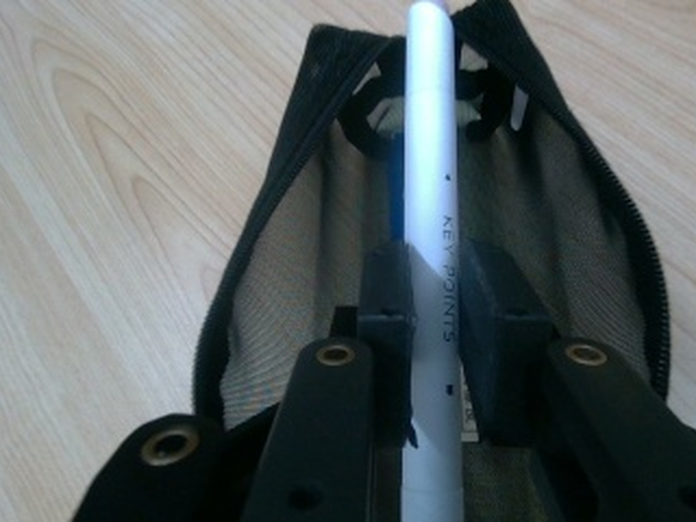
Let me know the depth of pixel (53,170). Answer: 23.2cm.
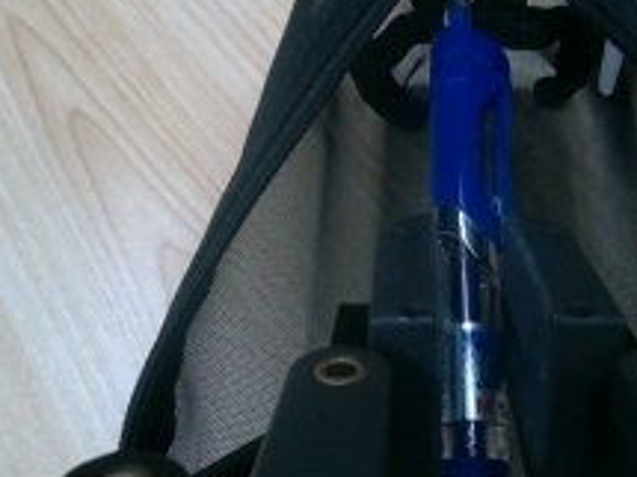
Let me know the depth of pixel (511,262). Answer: 9.3cm.
